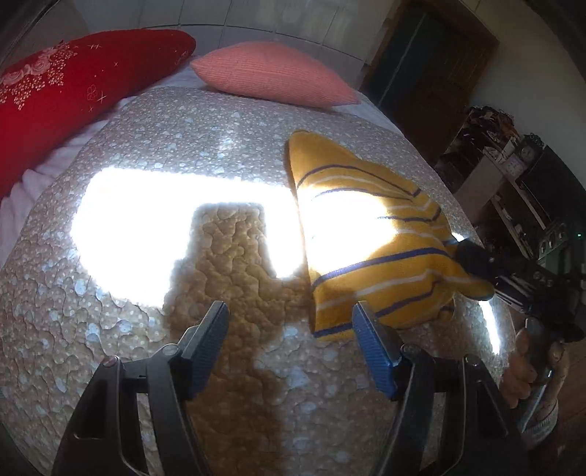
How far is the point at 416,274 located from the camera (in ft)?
0.54

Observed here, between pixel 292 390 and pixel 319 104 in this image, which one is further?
pixel 319 104

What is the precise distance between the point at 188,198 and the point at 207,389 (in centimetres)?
19.1

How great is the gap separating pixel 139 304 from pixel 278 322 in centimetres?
11.8

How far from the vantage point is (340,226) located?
193 mm

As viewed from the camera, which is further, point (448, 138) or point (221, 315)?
point (448, 138)

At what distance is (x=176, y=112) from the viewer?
0.34 m

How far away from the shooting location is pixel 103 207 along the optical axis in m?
0.18

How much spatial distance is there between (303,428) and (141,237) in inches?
8.58

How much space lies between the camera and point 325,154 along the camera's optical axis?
0.27 metres

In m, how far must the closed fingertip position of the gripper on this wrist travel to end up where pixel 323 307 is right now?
0.05

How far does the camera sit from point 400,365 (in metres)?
0.07

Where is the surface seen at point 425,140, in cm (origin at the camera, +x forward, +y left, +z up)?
(208.7, -157.3, 122.2)

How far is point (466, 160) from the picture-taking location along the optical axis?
151.8 centimetres

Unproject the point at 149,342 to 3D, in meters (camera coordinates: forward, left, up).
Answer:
(0.134, 0.107, -0.074)

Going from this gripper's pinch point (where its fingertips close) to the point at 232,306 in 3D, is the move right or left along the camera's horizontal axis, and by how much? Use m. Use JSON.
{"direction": "left", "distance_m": 0.048}

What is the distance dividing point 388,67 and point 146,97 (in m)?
3.05

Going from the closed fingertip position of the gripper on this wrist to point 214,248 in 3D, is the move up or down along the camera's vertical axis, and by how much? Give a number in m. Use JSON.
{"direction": "up", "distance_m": 0.032}

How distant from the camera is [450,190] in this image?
172.5 cm

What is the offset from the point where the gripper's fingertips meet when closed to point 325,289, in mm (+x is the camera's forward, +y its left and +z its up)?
(41, -27, 0)

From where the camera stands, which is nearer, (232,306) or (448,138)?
(232,306)

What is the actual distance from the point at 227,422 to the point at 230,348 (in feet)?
0.20

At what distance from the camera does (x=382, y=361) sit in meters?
0.07

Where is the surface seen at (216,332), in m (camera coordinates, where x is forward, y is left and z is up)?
(0.095, 0.035, -0.041)

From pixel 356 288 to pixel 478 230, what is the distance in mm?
1733

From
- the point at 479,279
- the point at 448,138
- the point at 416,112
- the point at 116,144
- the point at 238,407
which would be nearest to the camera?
the point at 238,407

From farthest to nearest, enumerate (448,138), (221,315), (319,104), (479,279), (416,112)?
(416,112) → (448,138) → (319,104) → (479,279) → (221,315)
